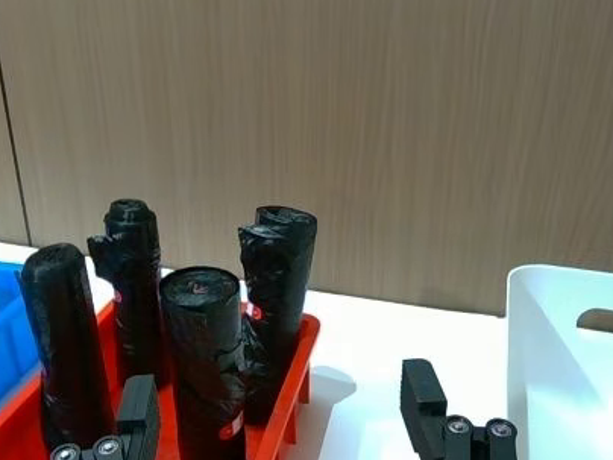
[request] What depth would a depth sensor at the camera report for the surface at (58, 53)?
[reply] 630 millimeters
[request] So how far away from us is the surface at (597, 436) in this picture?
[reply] 473 millimeters
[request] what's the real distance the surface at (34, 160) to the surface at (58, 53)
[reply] 138 millimeters
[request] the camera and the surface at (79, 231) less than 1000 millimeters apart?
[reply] Yes
